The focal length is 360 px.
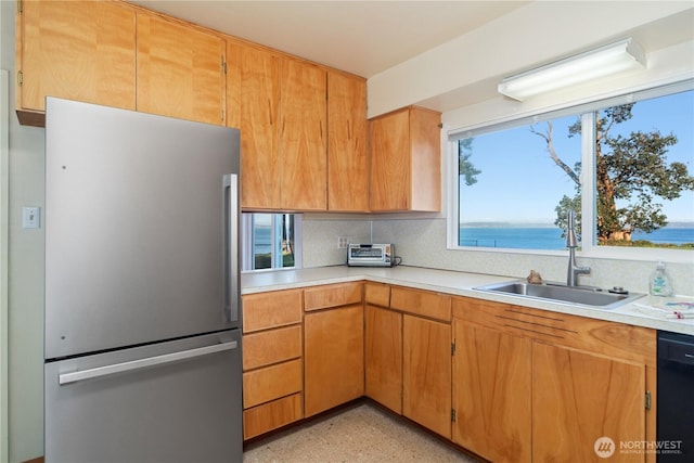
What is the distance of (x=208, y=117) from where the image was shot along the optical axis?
2.16m

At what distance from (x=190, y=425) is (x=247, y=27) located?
2.22m

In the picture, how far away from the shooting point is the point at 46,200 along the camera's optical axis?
143 cm

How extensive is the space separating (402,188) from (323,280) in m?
0.92

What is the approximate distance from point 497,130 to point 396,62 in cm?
88

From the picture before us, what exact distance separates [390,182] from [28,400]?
2.55m

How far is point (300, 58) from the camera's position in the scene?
8.43 feet

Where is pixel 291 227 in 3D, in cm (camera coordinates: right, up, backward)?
(-46, 4, -297)

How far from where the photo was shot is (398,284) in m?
2.31

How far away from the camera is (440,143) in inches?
112

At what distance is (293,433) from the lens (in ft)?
7.45

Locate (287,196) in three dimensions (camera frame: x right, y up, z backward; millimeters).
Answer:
(-413, 242, -2516)

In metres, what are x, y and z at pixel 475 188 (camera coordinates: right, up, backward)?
(0.98, 0.33, -2.76)

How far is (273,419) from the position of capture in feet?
7.04

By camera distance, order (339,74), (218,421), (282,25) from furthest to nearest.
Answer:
1. (339,74)
2. (282,25)
3. (218,421)

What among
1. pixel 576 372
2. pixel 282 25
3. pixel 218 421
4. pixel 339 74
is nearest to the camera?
pixel 576 372

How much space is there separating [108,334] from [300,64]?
6.74 ft

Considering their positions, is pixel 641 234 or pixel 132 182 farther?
pixel 641 234

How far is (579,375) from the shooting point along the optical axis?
152 cm

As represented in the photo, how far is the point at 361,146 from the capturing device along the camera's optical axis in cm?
293

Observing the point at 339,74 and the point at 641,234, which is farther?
the point at 339,74

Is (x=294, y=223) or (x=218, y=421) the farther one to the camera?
(x=294, y=223)

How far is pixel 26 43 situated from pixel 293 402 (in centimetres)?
230
